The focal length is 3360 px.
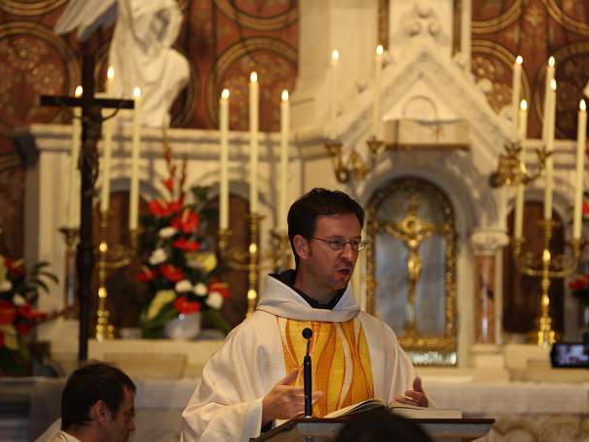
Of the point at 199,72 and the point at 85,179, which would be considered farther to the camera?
the point at 199,72

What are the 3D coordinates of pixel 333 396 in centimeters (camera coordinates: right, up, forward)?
(13, -57, 1086)

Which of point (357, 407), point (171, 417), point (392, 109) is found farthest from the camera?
point (392, 109)

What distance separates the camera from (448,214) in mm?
18626

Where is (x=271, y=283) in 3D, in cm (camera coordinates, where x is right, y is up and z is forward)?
(-8, -20, 1082)

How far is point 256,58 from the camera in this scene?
20.6m

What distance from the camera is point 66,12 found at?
61.9 ft

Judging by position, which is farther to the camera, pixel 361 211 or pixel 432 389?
pixel 432 389

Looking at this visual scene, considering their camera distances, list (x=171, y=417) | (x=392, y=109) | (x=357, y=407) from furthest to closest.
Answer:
1. (x=392, y=109)
2. (x=171, y=417)
3. (x=357, y=407)

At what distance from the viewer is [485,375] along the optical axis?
1744cm

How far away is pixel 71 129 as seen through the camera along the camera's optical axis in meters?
18.3

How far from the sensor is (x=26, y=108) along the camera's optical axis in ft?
65.6

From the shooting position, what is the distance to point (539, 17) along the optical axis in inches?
836

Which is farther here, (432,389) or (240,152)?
(240,152)

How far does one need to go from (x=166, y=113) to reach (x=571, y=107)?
9.71ft

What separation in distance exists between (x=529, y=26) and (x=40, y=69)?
10.6 feet

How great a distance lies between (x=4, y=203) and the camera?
64.5ft

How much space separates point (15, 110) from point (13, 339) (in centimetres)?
320

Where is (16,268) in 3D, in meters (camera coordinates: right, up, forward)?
(-1.44, -0.25, 17.42)

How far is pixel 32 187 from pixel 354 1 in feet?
6.90

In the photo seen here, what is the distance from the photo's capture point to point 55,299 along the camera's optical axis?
60.1ft

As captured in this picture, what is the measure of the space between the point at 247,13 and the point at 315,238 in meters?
10.4

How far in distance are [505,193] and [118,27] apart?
7.87 ft
